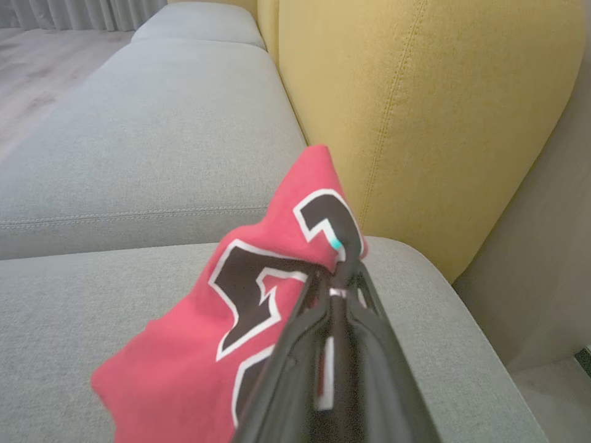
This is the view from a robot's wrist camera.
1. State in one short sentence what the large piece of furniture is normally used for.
It is normally used for sitting or lounging on.
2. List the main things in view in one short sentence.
A gripper holds a pinkish-red cloth with dark, white-edged shapes over a grey and yellow sofa, with a curtain and floor in the background.
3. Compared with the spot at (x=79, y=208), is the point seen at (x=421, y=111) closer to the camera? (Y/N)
Y
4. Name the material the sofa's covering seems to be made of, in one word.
Fabric
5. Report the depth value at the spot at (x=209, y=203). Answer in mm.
492 mm
